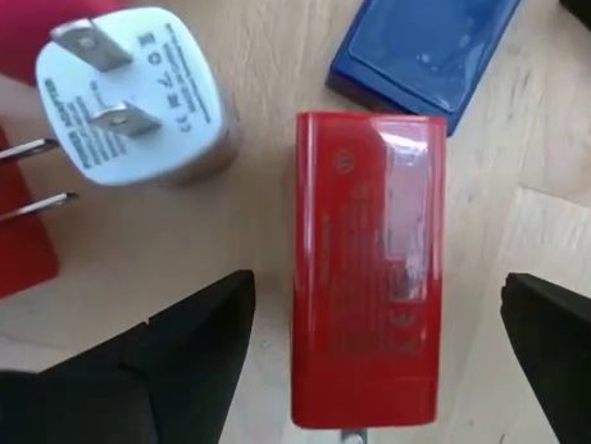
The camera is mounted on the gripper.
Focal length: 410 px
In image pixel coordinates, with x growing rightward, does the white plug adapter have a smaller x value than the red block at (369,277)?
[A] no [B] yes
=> B
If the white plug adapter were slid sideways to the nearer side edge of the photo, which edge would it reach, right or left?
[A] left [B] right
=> A
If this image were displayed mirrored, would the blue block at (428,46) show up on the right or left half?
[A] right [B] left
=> B
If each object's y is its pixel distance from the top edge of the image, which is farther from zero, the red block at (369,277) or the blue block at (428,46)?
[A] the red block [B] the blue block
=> A
